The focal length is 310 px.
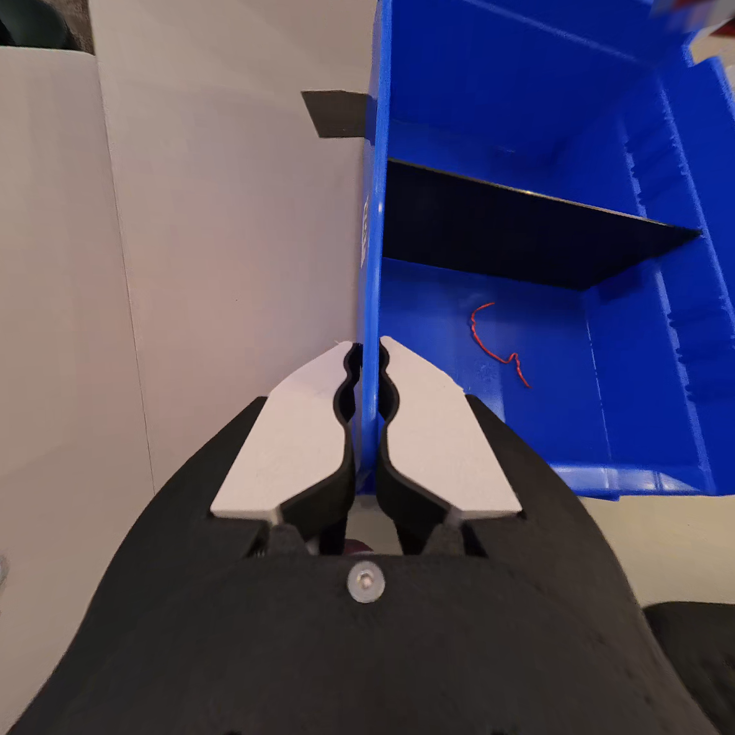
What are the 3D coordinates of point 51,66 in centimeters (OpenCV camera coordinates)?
(-28.0, -26.6, 27.3)

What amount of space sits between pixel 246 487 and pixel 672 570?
28.9 centimetres

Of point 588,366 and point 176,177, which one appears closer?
point 176,177

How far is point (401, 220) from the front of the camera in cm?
18.0

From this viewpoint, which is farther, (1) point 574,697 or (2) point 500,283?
(2) point 500,283

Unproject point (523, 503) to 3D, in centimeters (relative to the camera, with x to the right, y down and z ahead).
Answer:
(3.3, 2.8, 6.4)

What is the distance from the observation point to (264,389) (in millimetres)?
183

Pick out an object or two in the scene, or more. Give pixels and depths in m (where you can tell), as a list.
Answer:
- blue bin [652,397]: 0.195 m
- black divider [517,234]: 0.188 m
- table [222,238]: 0.203 m
- thin red wire [488,351]

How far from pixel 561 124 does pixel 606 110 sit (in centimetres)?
3.0

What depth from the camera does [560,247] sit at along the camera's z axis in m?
0.198

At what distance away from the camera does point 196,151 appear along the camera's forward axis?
217mm

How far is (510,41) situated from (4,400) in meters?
0.407

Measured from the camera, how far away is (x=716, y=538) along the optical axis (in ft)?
0.719

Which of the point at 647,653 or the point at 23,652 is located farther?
the point at 23,652

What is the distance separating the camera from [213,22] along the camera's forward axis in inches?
9.94

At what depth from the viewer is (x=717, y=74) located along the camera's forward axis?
7.20 inches

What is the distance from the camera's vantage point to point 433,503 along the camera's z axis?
0.064 meters

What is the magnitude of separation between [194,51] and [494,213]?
27.0 centimetres
